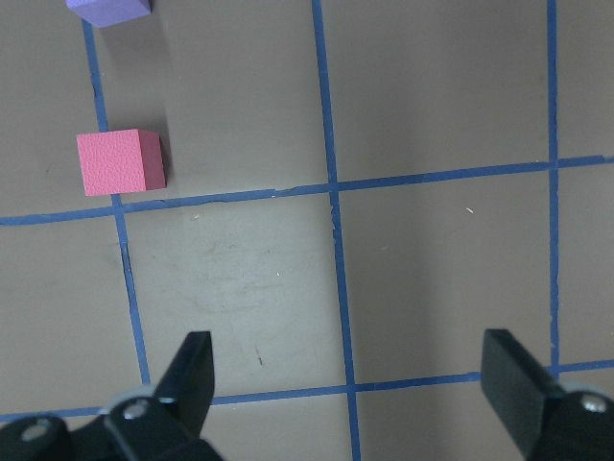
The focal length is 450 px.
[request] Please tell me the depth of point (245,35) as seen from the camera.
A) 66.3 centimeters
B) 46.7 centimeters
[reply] B)
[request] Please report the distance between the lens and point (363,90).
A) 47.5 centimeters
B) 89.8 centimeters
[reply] A)
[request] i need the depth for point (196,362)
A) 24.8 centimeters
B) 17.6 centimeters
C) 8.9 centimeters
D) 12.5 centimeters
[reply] D)
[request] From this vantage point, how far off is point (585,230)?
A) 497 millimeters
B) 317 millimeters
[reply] A)
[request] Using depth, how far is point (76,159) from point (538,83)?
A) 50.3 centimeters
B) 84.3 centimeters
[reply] A)
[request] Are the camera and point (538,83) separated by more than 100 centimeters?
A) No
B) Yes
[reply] A)
